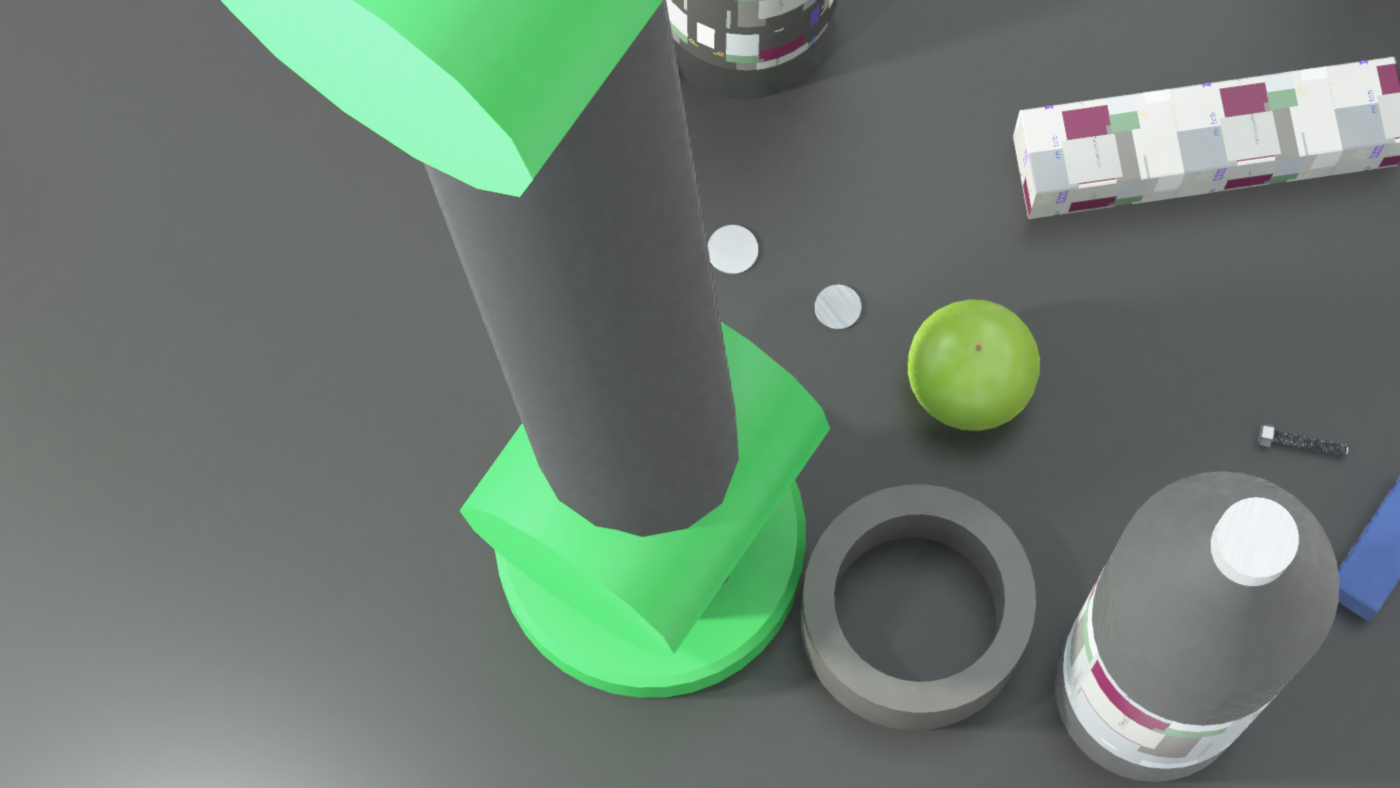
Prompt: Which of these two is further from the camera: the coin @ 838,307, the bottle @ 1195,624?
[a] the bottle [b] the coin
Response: [b]

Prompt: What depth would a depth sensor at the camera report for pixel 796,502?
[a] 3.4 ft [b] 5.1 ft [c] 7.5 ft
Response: [b]

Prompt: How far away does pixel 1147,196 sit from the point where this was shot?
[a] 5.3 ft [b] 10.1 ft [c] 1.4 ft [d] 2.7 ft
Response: [a]

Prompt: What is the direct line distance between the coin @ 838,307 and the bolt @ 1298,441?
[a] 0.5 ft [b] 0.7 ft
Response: [b]

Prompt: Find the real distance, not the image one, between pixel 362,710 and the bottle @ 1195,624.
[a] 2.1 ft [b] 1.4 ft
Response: [b]

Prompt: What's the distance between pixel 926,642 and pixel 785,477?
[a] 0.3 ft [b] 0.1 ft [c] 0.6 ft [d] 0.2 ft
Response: [c]

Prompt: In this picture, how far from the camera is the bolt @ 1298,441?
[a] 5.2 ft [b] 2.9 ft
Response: [a]

